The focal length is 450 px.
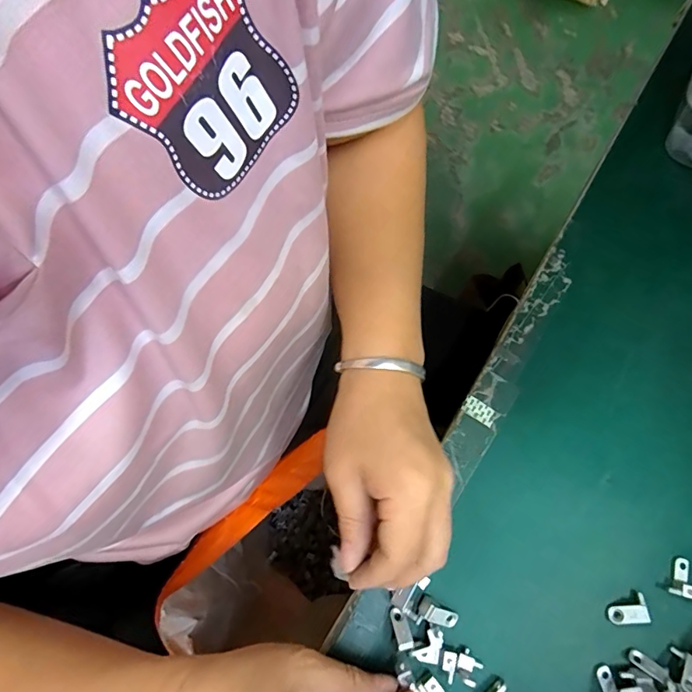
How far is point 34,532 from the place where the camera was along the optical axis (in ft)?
0.669

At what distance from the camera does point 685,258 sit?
346mm

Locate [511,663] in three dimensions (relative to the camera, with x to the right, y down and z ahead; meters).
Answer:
(0.103, 0.196, 0.267)

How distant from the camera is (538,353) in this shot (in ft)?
1.078

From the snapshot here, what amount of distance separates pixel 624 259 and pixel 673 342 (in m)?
0.075

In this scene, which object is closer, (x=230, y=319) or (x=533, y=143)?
(x=230, y=319)

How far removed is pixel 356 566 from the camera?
245 mm

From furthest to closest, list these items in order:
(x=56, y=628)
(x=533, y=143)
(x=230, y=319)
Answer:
(x=533, y=143) → (x=56, y=628) → (x=230, y=319)

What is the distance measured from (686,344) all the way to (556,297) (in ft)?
0.340

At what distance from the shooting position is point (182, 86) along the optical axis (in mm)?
150

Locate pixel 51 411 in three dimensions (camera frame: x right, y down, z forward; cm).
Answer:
(-11.9, 2.7, 19.4)

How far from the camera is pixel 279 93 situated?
0.584 ft

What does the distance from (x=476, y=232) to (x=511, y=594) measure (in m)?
1.071

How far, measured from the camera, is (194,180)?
169 mm

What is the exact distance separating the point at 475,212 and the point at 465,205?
0.129 ft

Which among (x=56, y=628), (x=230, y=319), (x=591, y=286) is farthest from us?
(x=591, y=286)

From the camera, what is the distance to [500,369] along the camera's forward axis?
0.326 metres

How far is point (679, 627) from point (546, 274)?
0.837 feet

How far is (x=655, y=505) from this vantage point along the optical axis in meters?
0.294

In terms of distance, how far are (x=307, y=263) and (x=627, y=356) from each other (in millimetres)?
252

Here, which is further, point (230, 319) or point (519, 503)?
point (519, 503)

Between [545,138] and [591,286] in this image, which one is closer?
[591,286]

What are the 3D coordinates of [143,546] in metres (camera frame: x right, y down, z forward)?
(-0.141, 0.141, 0.326)
